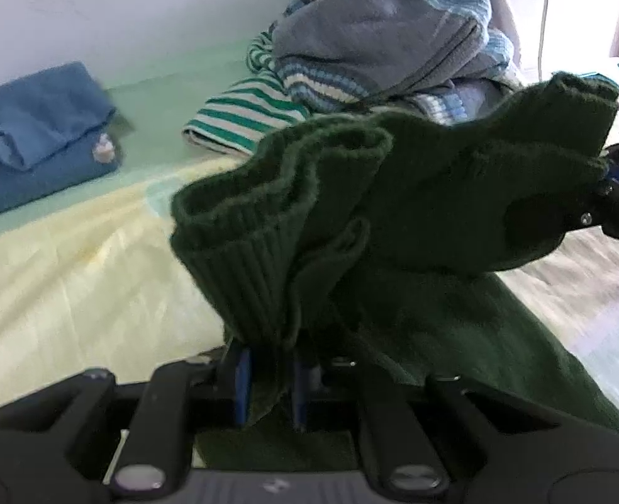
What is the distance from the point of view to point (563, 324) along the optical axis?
287 mm

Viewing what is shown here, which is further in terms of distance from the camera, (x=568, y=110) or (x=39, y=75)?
(x=39, y=75)

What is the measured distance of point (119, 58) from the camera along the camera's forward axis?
500mm

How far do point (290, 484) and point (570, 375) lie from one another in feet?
0.766

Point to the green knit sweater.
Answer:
[392, 199]

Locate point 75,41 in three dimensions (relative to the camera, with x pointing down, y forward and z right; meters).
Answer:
(-0.242, 0.455, -0.269)

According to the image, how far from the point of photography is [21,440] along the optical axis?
0.197 feet

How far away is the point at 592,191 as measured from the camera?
0.160 m

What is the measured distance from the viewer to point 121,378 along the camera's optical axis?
0.255m

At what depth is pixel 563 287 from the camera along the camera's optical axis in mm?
309

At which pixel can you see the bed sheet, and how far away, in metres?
[46, 274], 0.304 metres

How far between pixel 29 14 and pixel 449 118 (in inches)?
18.56

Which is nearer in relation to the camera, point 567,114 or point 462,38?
point 567,114

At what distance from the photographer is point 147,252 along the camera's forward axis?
0.327 metres

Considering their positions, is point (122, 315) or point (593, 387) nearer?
point (593, 387)

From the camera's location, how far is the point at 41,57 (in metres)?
0.444

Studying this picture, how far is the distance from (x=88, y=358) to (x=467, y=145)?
0.242 metres

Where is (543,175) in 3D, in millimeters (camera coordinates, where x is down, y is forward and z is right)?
(-29, 166, 92)
